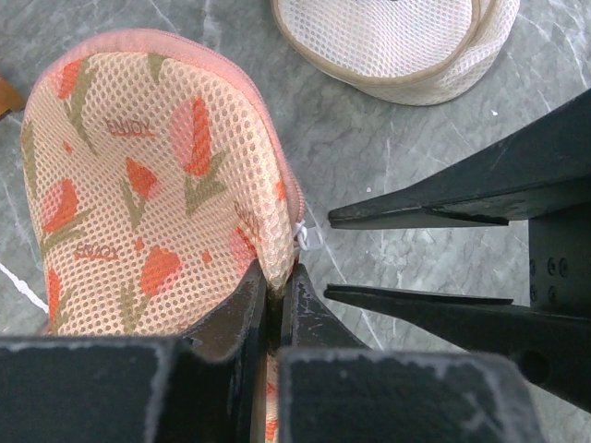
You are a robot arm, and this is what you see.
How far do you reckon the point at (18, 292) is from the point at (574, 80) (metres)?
0.475 m
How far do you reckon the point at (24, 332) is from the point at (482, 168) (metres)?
0.282 m
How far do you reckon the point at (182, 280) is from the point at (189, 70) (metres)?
0.083 m
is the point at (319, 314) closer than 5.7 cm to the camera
nope
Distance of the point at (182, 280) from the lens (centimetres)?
16.6 cm
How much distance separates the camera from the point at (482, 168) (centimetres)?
11.1 cm
